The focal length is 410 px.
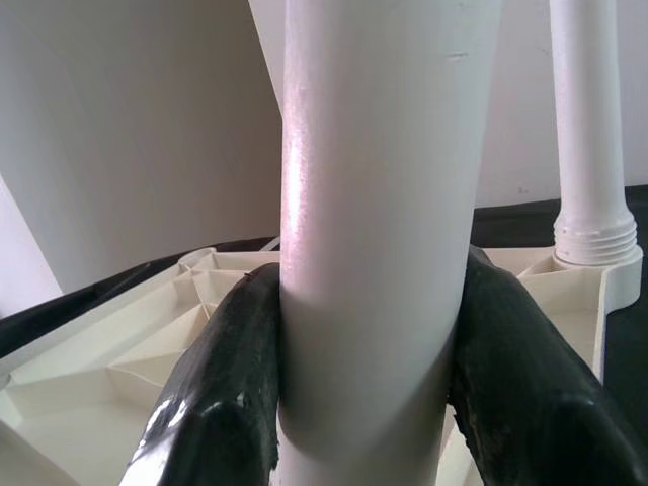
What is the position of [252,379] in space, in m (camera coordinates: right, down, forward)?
(-0.010, 0.021, 0.059)

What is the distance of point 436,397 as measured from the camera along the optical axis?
72 mm

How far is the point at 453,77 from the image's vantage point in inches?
2.37

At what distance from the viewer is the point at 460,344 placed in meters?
0.07

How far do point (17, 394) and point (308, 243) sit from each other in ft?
1.25

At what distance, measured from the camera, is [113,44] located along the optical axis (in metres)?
0.84

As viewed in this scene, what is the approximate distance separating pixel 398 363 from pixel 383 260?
0.70 inches

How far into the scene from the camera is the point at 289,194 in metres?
0.07

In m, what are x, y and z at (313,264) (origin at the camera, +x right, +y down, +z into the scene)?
(-0.001, 0.005, 0.068)

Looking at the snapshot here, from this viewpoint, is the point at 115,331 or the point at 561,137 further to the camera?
the point at 115,331

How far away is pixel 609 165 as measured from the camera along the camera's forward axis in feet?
0.82

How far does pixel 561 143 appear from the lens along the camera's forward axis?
27.2 cm

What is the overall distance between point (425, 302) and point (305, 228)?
23 mm

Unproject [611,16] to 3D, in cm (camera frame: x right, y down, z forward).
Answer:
(16.6, -12.6, 23.3)

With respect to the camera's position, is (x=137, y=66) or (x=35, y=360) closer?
(x=35, y=360)

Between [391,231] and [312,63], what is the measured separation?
0.03m

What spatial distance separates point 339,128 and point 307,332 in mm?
34

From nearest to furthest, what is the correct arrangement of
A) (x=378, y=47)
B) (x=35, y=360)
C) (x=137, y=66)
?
(x=378, y=47) < (x=35, y=360) < (x=137, y=66)

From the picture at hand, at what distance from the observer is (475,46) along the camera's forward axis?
0.06 meters

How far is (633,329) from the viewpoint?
236 mm

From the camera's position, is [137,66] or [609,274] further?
[137,66]

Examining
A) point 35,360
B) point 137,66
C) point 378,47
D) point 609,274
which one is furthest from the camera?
point 137,66
